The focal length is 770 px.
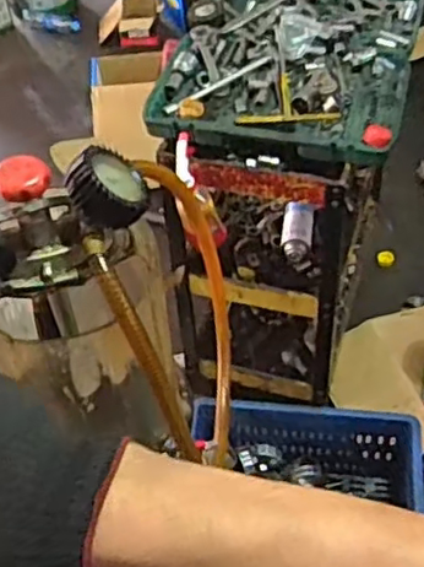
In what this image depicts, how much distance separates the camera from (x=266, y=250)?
5.815 ft

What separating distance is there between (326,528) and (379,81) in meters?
1.341

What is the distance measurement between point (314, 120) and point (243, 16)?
41.7cm

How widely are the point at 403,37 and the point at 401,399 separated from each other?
0.898m

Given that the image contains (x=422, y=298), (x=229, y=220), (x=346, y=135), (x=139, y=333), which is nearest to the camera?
(x=139, y=333)

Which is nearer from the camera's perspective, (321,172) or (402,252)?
(321,172)

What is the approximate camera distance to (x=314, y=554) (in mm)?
332

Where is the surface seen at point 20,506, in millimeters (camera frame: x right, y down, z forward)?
(-81, 94, 325)

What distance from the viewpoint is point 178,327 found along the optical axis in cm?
180.4

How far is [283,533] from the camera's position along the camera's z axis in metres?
0.334

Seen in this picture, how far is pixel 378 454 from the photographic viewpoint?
1729 millimetres

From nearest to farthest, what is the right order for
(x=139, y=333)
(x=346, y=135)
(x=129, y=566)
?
1. (x=129, y=566)
2. (x=139, y=333)
3. (x=346, y=135)

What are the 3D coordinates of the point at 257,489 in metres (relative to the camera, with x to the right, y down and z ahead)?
(0.021, 0.096, 0.355)

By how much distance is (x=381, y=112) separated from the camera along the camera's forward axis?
1458mm

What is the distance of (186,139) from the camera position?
4.616 ft

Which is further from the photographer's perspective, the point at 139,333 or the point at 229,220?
the point at 229,220

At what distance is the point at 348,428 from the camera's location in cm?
171.2

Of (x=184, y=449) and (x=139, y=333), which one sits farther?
(x=184, y=449)

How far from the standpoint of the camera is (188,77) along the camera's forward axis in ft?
5.109

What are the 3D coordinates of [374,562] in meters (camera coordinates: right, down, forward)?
(0.072, 0.124, 0.334)

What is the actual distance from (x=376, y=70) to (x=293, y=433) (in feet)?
2.658

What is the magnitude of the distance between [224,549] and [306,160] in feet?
3.777

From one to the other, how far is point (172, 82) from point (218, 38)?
16.0cm
